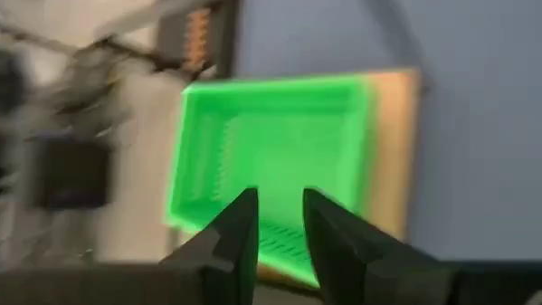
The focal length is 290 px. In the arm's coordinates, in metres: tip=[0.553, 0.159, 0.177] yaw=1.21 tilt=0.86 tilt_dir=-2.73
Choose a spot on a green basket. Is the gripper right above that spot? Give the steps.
Green basket: at (275, 137)
Going straight down, the gripper lands at: (381, 208)
Gap right in the picture: about -0.079 m
Gap up in the picture: about 0.063 m
Picture right, in the arm's axes = (cos(yaw), sin(yaw)) = (cos(1.21), sin(1.21)) = (0.353, 0.936)
Picture up, in the arm's axes = (-sin(yaw), cos(yaw)) = (-0.936, 0.353)
Move = gap right * picture right + gap up * picture up = -0.079 * (0.353, 0.936) + 0.063 * (-0.936, 0.353) = (-0.087, -0.052) m
Target = tip + move = (0.553, 0.159) + (-0.087, -0.052) = (0.466, 0.107) m
Distance to move = sqrt((-0.087)^2 + (-0.052)^2) = 0.101 m
Lined up (within 0.02 m)? 0.101 >= 0.02, so no
